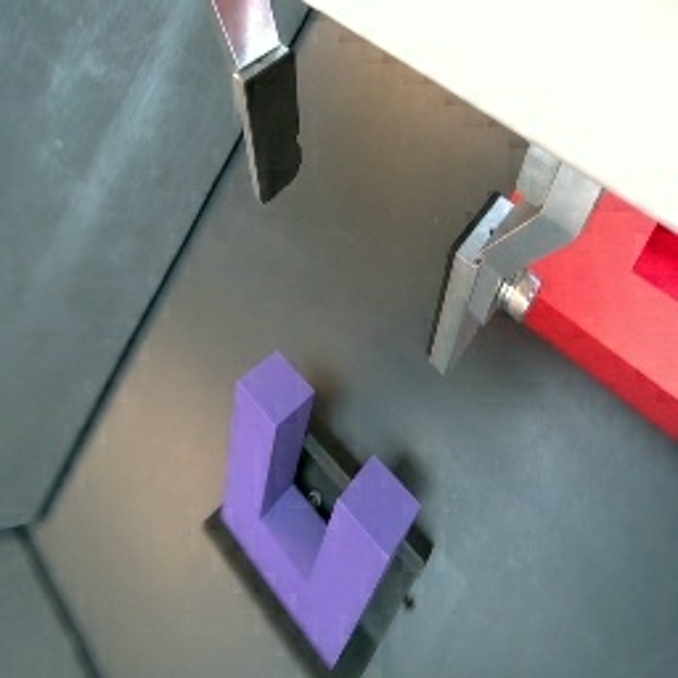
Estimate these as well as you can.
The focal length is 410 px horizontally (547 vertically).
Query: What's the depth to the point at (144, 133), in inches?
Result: 12.8
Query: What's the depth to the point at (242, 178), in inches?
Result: 13.7
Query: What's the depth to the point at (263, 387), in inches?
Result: 8.5
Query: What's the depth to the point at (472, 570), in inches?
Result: 9.8
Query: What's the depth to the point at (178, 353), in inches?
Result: 13.5
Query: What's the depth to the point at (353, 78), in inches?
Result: 12.8
